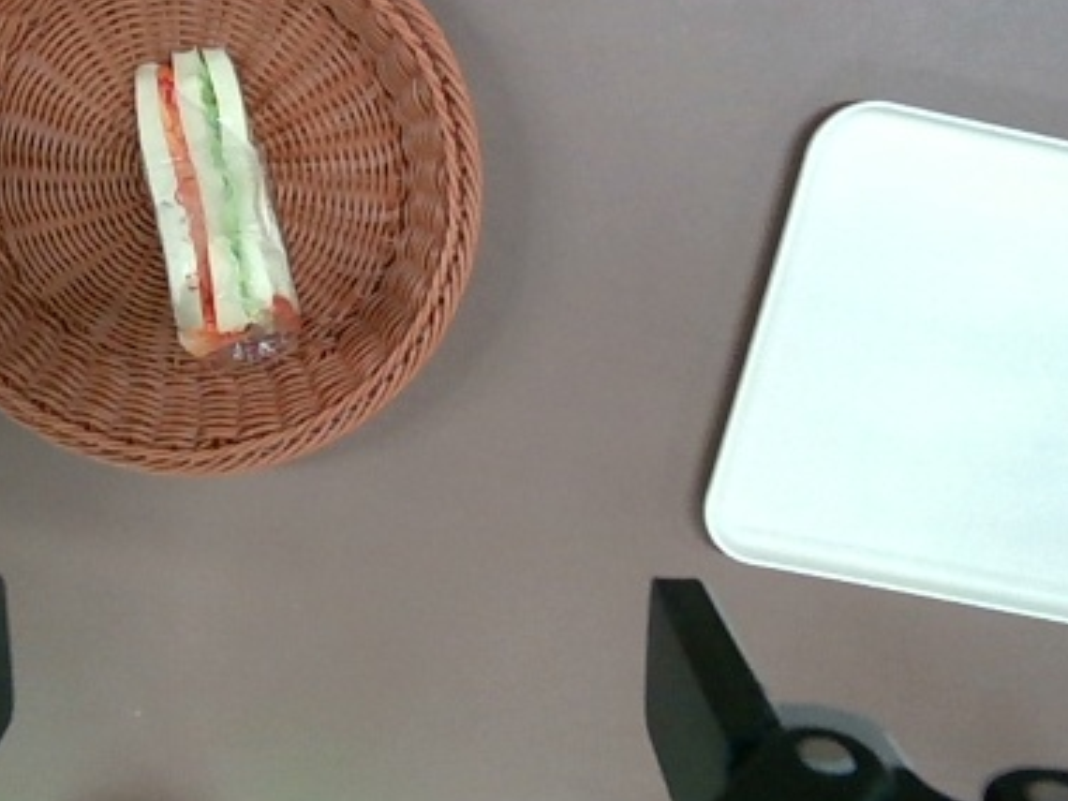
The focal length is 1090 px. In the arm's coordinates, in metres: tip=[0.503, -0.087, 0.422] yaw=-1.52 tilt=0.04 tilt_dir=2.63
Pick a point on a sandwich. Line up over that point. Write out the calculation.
Sandwich: at (231, 288)
Going straight down, the gripper lands at: (405, 190)
Offset right in the picture ~ -0.072 m
Offset up in the picture ~ -0.027 m
Picture right, in the arm's axes = (cos(yaw), sin(yaw)) = (cos(-1.52), sin(-1.52)) = (0.051, -0.999)
Picture up, in the arm's axes = (-sin(yaw), cos(yaw)) = (0.999, 0.051)
Move = offset right * picture right + offset up * picture up = -0.072 * (0.051, -0.999) + (-0.027) * (0.999, 0.051) = (-0.031, 0.071) m
Target = tip + move = (0.503, -0.087) + (-0.031, 0.071) = (0.472, -0.016) m
Length of the move = sqrt((-0.031)**2 + 0.071**2) = 0.077 m
Lined up before the move (within 0.02 m)? 0.077 >= 0.02, so no
